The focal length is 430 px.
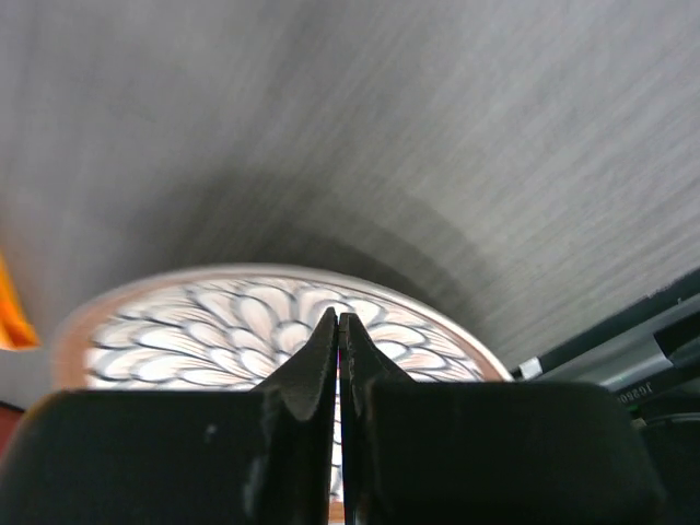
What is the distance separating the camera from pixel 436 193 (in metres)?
0.149

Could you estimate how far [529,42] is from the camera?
0.116 meters

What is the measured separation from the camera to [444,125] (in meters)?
0.133

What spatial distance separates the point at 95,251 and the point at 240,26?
0.377ft

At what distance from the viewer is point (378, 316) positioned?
0.176m

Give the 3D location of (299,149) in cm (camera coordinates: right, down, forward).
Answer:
(-1.7, -3.8, 14.2)

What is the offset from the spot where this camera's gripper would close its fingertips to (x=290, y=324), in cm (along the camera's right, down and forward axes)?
(-2.3, 0.7, 3.6)

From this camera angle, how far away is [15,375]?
252mm

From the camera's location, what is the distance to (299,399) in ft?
0.243

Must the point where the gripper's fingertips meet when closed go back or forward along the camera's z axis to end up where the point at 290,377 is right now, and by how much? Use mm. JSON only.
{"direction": "back", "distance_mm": 63}

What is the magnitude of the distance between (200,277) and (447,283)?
0.097 meters

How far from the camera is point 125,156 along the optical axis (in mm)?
149

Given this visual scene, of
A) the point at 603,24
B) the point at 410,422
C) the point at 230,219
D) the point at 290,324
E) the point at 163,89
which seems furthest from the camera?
the point at 290,324

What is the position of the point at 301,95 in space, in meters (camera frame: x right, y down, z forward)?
(-0.015, -0.051, 0.130)

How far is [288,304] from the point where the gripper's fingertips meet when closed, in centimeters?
3.5

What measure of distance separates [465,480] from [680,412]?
0.737 ft

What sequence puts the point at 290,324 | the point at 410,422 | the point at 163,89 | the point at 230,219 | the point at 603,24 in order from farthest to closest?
the point at 290,324 → the point at 230,219 → the point at 163,89 → the point at 603,24 → the point at 410,422

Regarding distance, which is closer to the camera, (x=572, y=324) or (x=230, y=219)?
(x=230, y=219)

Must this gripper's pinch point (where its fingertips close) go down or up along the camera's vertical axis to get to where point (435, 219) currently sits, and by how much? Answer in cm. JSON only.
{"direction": "up", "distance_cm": 3.5}

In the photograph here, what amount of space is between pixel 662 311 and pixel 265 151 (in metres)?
0.185

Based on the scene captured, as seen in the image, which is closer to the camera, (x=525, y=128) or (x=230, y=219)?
(x=525, y=128)

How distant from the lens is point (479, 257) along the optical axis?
0.166 meters

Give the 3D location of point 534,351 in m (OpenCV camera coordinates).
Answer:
(0.085, 0.040, 0.199)

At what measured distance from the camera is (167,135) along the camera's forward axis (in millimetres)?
142

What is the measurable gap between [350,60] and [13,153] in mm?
125

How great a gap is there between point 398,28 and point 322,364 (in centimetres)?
9.1

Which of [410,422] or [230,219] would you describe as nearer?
[410,422]
